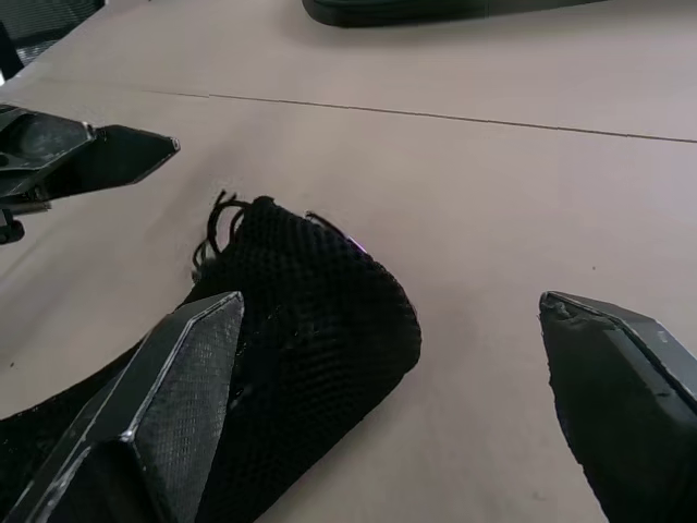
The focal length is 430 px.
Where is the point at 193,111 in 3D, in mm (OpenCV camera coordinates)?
(-119, -119, 334)

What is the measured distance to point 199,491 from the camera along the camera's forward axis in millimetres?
73

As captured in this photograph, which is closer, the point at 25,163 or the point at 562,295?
the point at 562,295

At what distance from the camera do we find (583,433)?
7.8cm

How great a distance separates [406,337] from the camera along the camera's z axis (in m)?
0.144

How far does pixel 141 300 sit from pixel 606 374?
0.224m

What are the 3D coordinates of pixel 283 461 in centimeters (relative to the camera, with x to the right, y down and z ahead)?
(-2.1, 6.8, 14.3)

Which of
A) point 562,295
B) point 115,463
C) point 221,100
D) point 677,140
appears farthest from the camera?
point 221,100

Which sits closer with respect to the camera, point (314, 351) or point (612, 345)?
point (612, 345)

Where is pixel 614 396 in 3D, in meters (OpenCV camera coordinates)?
(0.045, 0.022, 0.070)

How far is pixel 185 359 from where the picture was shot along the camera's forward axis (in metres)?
0.072

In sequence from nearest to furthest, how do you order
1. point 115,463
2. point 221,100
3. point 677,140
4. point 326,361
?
1. point 115,463
2. point 326,361
3. point 677,140
4. point 221,100

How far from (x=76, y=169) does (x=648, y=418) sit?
20.2 cm

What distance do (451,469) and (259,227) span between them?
10.8 cm

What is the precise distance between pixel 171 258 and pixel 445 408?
17.1cm

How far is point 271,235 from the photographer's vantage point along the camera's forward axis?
6.16 inches

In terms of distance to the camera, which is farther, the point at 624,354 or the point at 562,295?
the point at 562,295

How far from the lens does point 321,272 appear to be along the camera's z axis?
0.482ft

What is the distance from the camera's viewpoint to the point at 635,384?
0.214ft

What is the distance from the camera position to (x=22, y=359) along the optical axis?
0.236m

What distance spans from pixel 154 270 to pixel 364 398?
0.157 metres

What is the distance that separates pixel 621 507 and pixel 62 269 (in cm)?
30.6

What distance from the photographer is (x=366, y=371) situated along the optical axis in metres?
0.140
